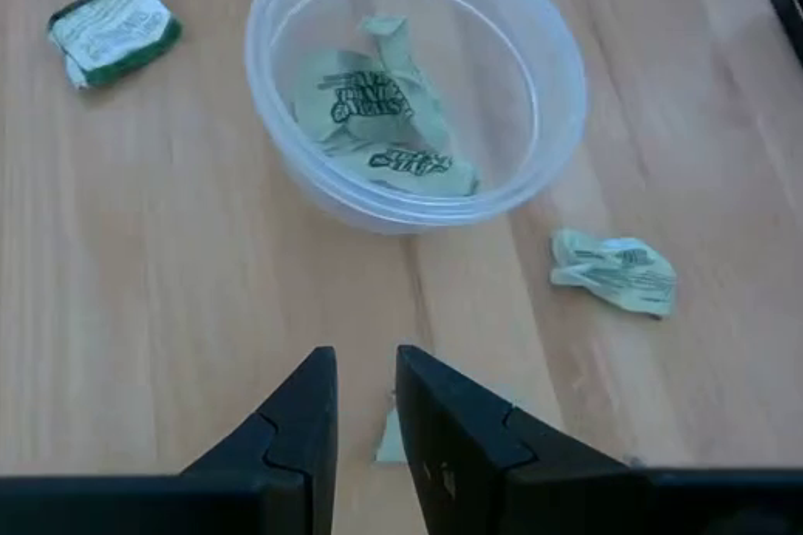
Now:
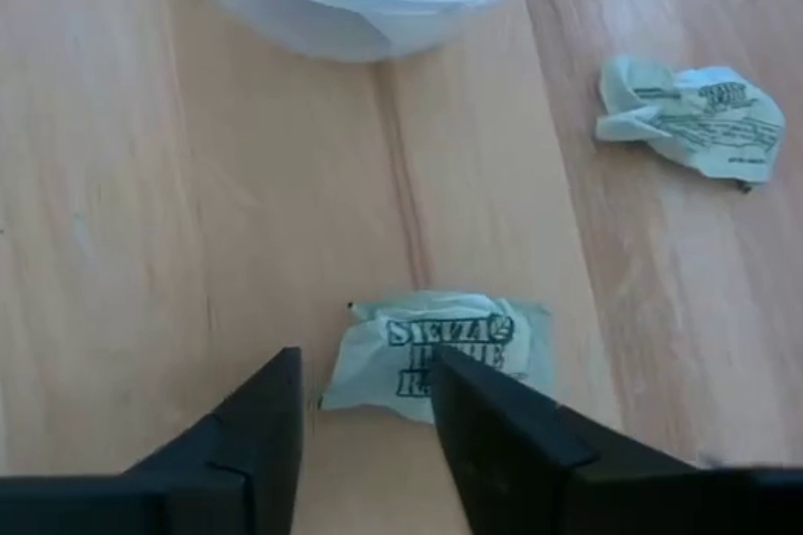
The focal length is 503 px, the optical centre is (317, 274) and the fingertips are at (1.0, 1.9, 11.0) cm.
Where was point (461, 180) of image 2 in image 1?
[461, 311]
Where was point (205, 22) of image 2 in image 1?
[290, 206]
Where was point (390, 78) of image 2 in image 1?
[415, 243]
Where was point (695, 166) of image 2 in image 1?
[618, 303]
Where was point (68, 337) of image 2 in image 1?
[200, 412]
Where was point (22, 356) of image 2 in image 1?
[170, 423]
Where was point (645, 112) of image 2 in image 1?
[582, 267]
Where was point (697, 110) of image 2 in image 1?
[616, 266]
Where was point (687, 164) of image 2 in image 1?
[613, 301]
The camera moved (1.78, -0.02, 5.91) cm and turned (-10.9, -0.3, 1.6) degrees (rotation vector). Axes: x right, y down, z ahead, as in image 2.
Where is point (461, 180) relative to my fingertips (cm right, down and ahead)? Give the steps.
Same point in image 1: (461, 311)
Lens distortion: small
Without the rotation = (461, 311) rotated by (10.9, 0.3, -1.6) degrees = (464, 211)
Disparity in y = 211 - 180 = 31 px
Pixels from centre = 211 - 274 = -63 px
Depth = (focal length · move down - pixels from centre · move ahead) / disparity = (503 · (-0.02) - (-63) · 5.91) / 31 = (-10.06 - (-372.33)) / 31 = 362.27 / 31 = 11.7 cm
Right of the camera = (x - centre x) · depth / focal length = (461 - 317) · 11.7 / 503 = 3.3 cm
Down from the camera = (y - centre y) · depth / focal length = (180 - 274) · 11.7 / 503 = -2.2 cm
Offset = (right, down, depth) - fingertips = (3.3, -2.2, 11.7) - (1.0, 1.9, 11.0) = (2.3, -4.1, 0.7) cm
Between the fingers? no
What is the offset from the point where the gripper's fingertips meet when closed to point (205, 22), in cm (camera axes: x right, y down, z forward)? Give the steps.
Same point in image 1: (290, 206)
Lens distortion: small
Without the rotation = (290, 206) rotated by (10.9, 0.3, -1.6) degrees = (288, 106)
Disparity in y = 106 - 22 = 84 px
Pixels from centre = 106 - 274 = -168 px
Depth = (focal length · move down - pixels from centre · move ahead) / disparity = (503 · (-0.02) - (-168) · 5.91) / 84 = (-10.06 - (-992.88)) / 84 = 982.82 / 84 = 11.7 cm
Right of the camera = (x - centre x) · depth / focal length = (205 - 317) · 11.7 / 503 = -2.6 cm
Down from the camera = (y - centre y) · depth / focal length = (22 - 274) · 11.7 / 503 = -5.9 cm
Offset = (right, down, depth) - fingertips = (-2.6, -5.9, 11.7) - (1.0, 1.9, 11.0) = (-3.6, -7.8, 0.7) cm
Between the fingers? no
